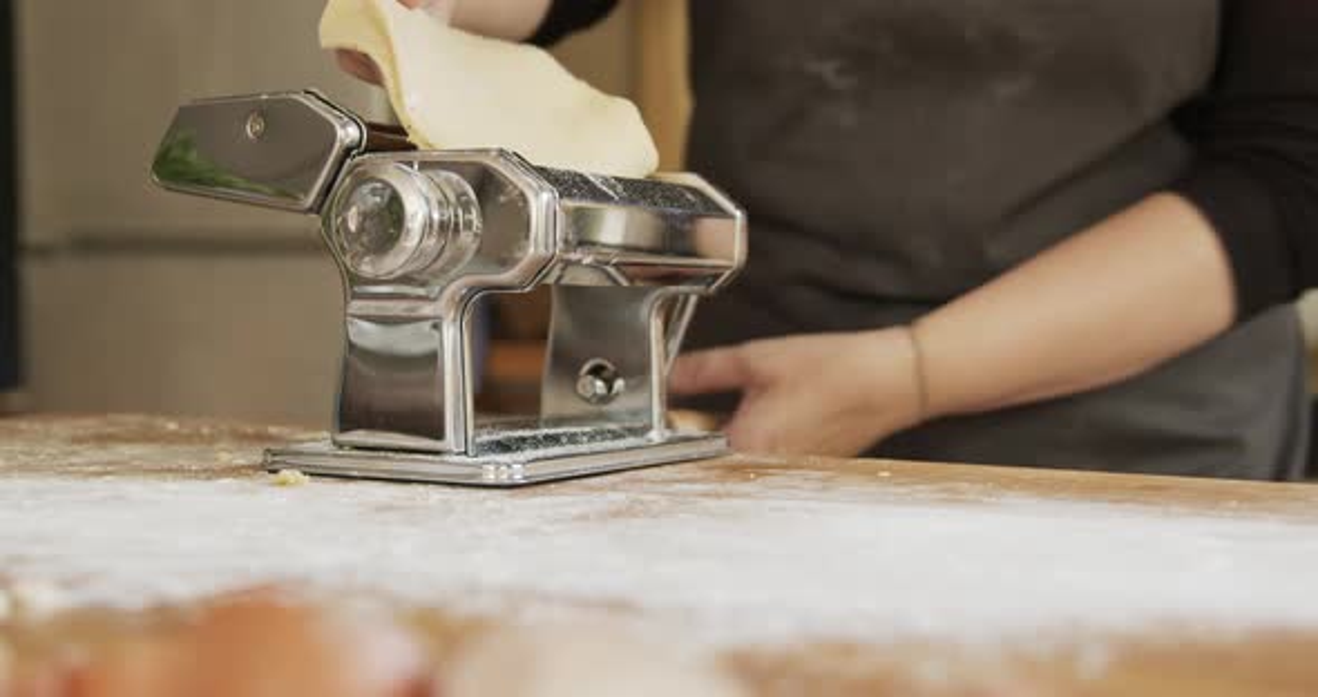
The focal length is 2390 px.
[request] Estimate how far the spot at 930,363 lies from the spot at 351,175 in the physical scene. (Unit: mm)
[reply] 333 millimetres
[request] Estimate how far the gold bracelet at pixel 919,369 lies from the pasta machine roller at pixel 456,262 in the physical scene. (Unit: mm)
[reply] 299 millimetres
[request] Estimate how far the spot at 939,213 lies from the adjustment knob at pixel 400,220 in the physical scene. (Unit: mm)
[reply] 371 millimetres
